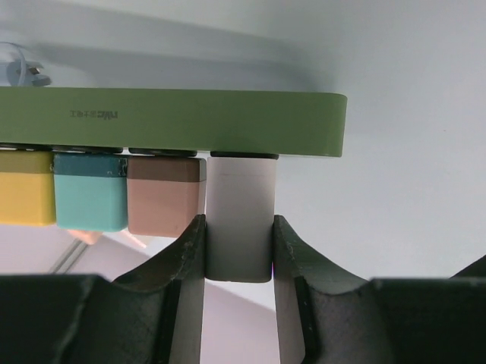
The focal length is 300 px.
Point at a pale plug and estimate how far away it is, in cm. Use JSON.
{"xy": [240, 190], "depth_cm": 12.7}
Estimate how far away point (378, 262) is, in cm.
27.5
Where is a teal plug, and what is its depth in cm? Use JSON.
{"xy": [89, 201], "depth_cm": 16.5}
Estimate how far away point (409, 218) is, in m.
0.214
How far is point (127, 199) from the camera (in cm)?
16.5
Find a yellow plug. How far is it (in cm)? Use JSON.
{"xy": [26, 199], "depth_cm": 16.7}
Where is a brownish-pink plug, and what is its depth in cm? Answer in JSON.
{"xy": [165, 205], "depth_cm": 16.1}
